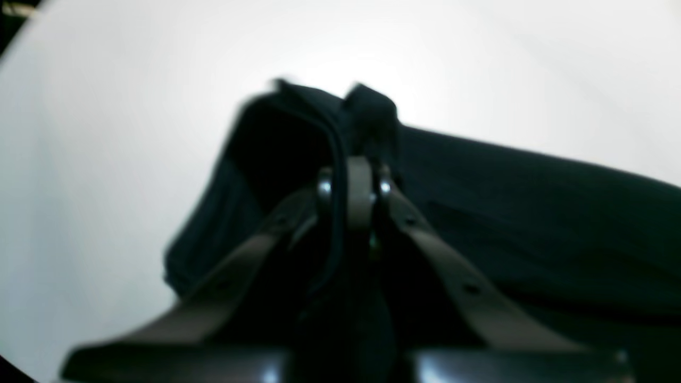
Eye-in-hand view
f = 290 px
1. What is the Euclidean distance between pixel (316, 76) and pixel (478, 314)?
1: 18.4 in
2: 10.6 in
2: 10.6 in
2. Say which is more distant from the camera: pixel (478, 314) or pixel (316, 76).
1: pixel (316, 76)
2: pixel (478, 314)
1: pixel (316, 76)
